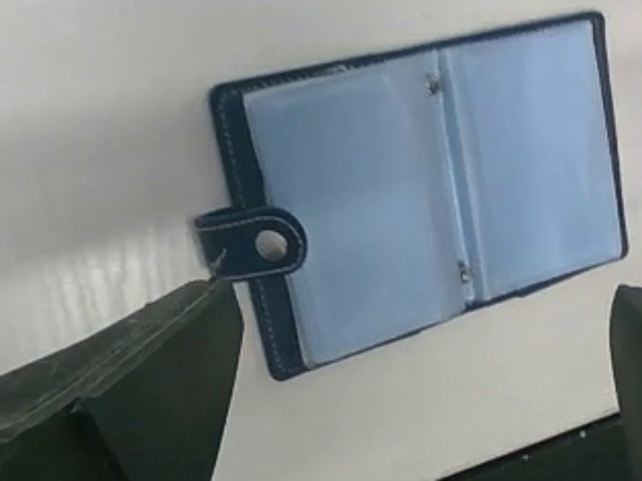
What's the difference between how far the spot at (592, 151) is and how far the spot at (25, 217) is from the camera (centimetres)? Answer in a sentence.
=> The front-to-back separation from the spot at (25, 217) back to the spot at (592, 151) is 5.8 cm.
What's the difference between how far the spot at (459, 455) is and how far the spot at (288, 198) is from the camera (centimetres)? Answer in a sentence.
=> The front-to-back separation from the spot at (288, 198) back to the spot at (459, 455) is 5.7 cm.
Which is nearer to us in this shot, the spot at (606, 331) or the spot at (367, 235)? Answer in a sentence.
=> Comparing the spot at (606, 331) and the spot at (367, 235), the smaller distance from the camera belongs to the spot at (367, 235).
What's the distance from my viewpoint to the spot at (561, 19) (centimetres)? Answer in a sentence.
=> From where the picture was taken, the spot at (561, 19) is about 29.3 cm away.
